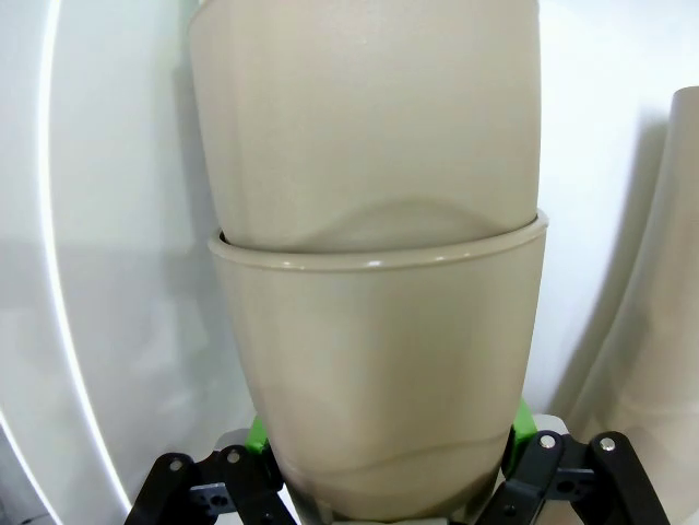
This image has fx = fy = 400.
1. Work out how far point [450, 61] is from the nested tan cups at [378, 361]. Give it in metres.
~0.050 m
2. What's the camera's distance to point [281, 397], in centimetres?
The depth is 7.7 cm.
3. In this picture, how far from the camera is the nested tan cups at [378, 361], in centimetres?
About 6.6 cm from the camera.
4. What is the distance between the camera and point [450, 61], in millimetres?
Its depth is about 52 mm.
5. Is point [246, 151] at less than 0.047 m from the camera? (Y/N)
N.
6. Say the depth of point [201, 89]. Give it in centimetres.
Its depth is about 6.4 cm.
